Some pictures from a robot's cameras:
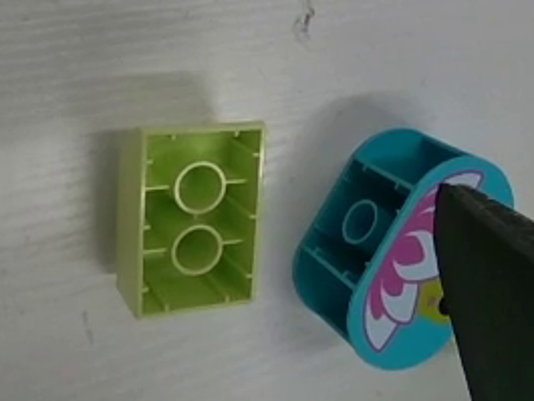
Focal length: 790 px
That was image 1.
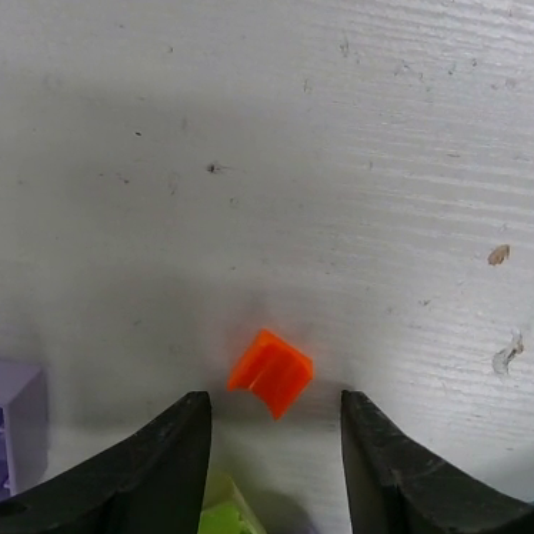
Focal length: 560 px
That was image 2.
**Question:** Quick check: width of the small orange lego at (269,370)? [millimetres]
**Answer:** 18 millimetres.

